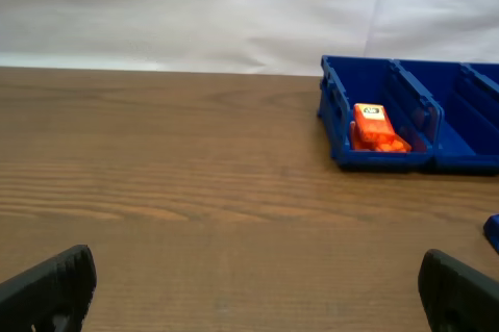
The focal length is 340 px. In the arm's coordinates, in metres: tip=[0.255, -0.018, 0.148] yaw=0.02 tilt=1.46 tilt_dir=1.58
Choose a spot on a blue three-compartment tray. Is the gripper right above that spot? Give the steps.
Blue three-compartment tray: at (492, 118)
Where the gripper would land: below the image
Gap right in the image ~ 0.275 m
Gap up in the image ~ 0.306 m
Image right, in the arm's axes = (cos(yaw), sin(yaw)) = (cos(0.02), sin(0.02)) = (1.000, 0.020)
Image up, in the arm's axes = (-sin(yaw), cos(yaw)) = (-0.020, 1.000)
Move = gap right * image right + gap up * image up = 0.275 * (1.000, 0.020) + 0.306 * (-0.020, 1.000) = (0.269, 0.311) m
Goal = tip + move = (0.255, -0.018) + (0.269, 0.311) = (0.524, 0.293) m
Distance to move = sqrt(0.269**2 + 0.311**2) = 0.411 m
Lined up (within 0.02 m)? 0.411 >= 0.02, so no
